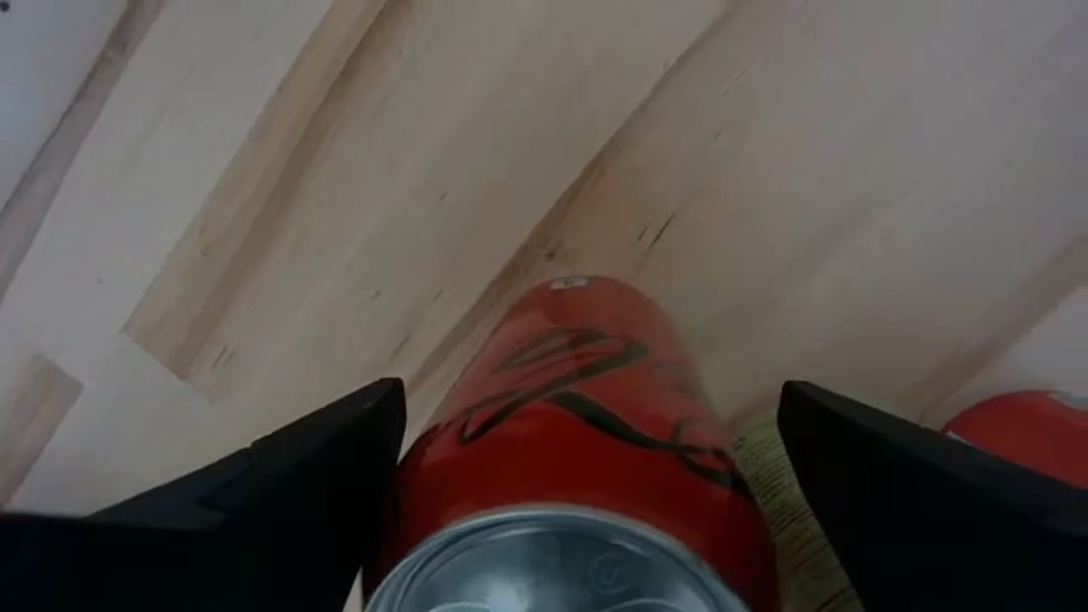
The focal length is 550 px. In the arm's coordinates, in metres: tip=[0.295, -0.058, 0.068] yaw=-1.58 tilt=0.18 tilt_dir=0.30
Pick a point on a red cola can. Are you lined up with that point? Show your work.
Red cola can: pixel (578, 391)
Spot straight below the gripper: (598, 407)
Gap right in the image ≈ -0.004 m
Gap up in the image ≈ 0.011 m
Image right, in the arm's axes = (cos(yaw), sin(yaw)) = (cos(-1.58), sin(-1.58)) = (-0.009, -1.000)
Image up, in the arm's axes = (-sin(yaw), cos(yaw)) = (1.000, -0.009)
Move = gap right × image right + gap up × image up = -0.004 × (-0.009, -1.000) + 0.011 × (1.000, -0.009) = (0.011, 0.004) m
Goal = tip + move = (0.295, -0.058) + (0.011, 0.004) = (0.306, -0.054) m
Length of the move = √(0.011² + 0.004²) = 0.012 m
Lined up (within 0.02 m)? 0.012 < 0.02, so yes
